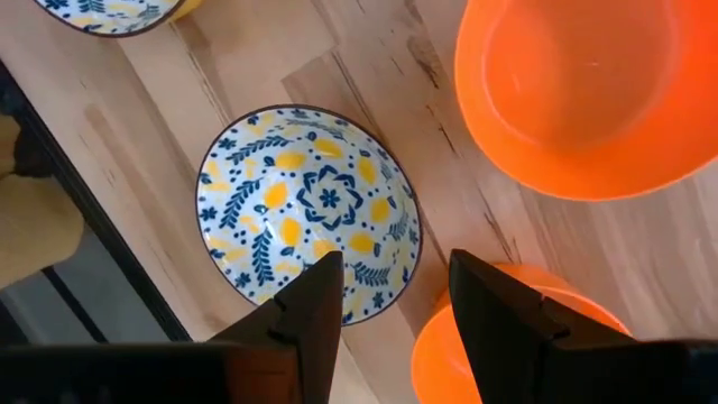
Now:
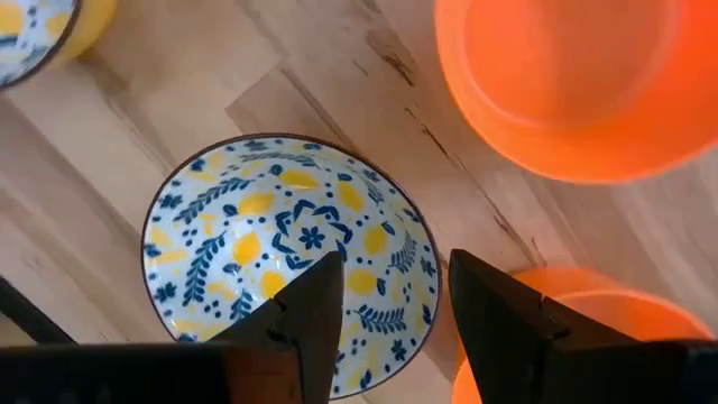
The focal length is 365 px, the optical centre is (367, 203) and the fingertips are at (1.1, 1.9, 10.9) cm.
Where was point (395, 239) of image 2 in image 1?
[395, 212]
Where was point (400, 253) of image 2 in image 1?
[397, 225]
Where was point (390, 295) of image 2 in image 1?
[383, 257]
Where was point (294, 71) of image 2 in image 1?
[342, 57]
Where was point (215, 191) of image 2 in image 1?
[261, 143]
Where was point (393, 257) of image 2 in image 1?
[391, 227]
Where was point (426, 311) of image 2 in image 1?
[405, 272]
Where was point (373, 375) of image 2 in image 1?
[353, 315]
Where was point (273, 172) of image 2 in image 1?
[309, 137]
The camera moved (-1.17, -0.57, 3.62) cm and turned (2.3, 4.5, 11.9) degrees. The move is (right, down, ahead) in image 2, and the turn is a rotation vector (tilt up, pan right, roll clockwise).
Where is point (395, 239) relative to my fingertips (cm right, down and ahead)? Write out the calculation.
In image 1: (395, 212)
Lens distortion: small
Corrected for the turn = (395, 212) rotated by (-2.3, -4.5, -11.9) degrees = (369, 224)
Shift in x = 369 - 395 = -26 px
Pixels from centre = 369 - 367 = 2 px
Depth = (focal length · move right - pixels from centre · move ahead) / shift = (365 · (-1.17) - 2 · 3.62) / (-26) = (-427.05 - 7.24) / (-26) = -434.29 / (-26) = 16.7 cm
Right of the camera = (x - centre x) · depth / focal length = (395 - 367) · 16.7 / 365 = 1.3 cm
Down from the camera = (y - centre y) · depth / focal length = (239 - 203) · 16.7 / 365 = 1.6 cm
Offset = (right, down, depth) - fingertips = (1.3, 1.6, 16.7) - (1.1, 1.9, 10.9) = (0.2, -0.3, 5.8) cm
Between the fingers? no
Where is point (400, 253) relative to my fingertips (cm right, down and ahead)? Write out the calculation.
In image 1: (397, 225)
Lens distortion: small
Corrected for the turn = (397, 225) rotated by (-2.3, -4.5, -11.9) degrees = (374, 236)
Shift in x = 374 - 400 = -26 px
Pixels from centre = 374 - 367 = 7 px
Depth = (focal length · move right - pixels from centre · move ahead) / shift = (365 · (-1.17) - 7 · 3.62) / (-26) = (-427.05 - 25.34) / (-26) = -452.39 / (-26) = 17.4 cm
Right of the camera = (x - centre x) · depth / focal length = (400 - 367) · 17.4 / 365 = 1.6 cm
Down from the camera = (y - centre y) · depth / focal length = (253 - 203) · 17.4 / 365 = 2.4 cm
Offset = (right, down, depth) - fingertips = (1.6, 2.4, 17.4) - (1.1, 1.9, 10.9) = (0.5, 0.5, 6.5) cm
Between the fingers? no
